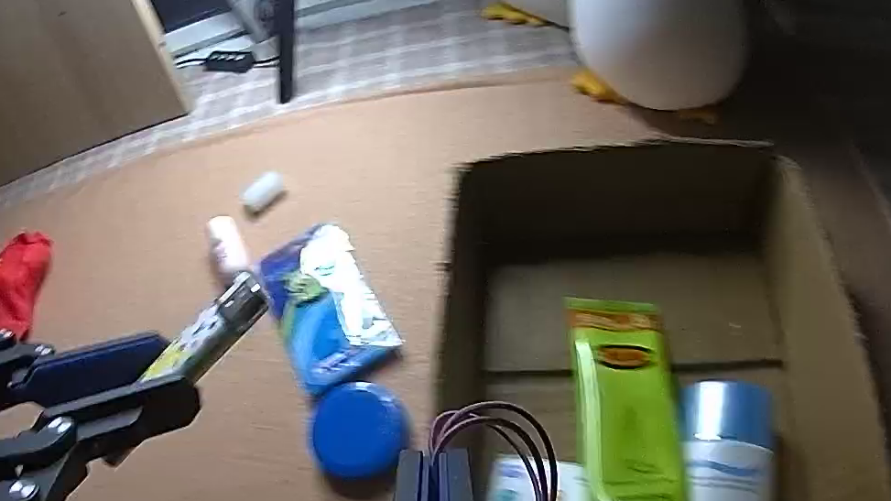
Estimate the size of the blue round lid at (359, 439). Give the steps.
Real span ≈ 5.2 cm
Edge pixels: (356, 383), (362, 485)
Span in pixels = √((362 - 356)² + (485 - 383)²) = 102 px
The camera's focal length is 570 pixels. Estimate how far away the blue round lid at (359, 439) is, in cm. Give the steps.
Distance = focal length · real span / span in pixels = 570 · 5.2 / 102 = 29.1 cm
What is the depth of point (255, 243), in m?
0.373
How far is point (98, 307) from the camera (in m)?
0.386
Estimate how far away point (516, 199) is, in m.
0.286
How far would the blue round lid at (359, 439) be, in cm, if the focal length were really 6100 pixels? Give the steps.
Distance = focal length · real span / span in pixels = 6100 · 5.2 / 102 = 311.0 cm
